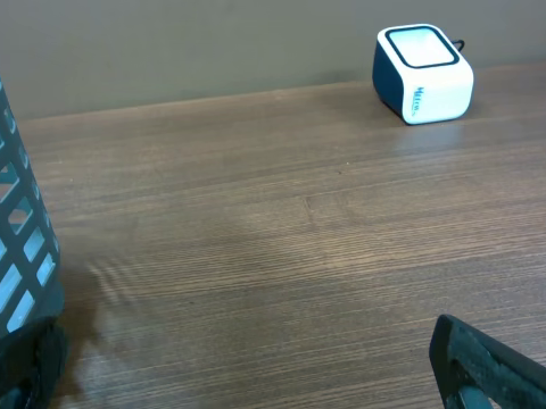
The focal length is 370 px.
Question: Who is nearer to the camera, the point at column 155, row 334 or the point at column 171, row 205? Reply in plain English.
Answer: It's the point at column 155, row 334.

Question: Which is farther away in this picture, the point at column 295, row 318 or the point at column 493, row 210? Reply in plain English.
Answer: I'd go with the point at column 493, row 210.

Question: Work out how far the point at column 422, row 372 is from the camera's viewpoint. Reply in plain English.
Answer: Roughly 9.0 inches.

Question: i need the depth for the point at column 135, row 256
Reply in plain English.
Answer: Approximately 12.2 inches.

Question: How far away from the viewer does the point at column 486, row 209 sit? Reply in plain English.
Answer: That's 13.5 inches.

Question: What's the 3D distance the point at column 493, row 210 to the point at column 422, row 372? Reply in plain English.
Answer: 7.2 inches

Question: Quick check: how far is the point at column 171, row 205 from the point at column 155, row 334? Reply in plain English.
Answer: About 5.8 inches apart.

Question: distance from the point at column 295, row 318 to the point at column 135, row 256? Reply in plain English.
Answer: They're about 5.8 inches apart.

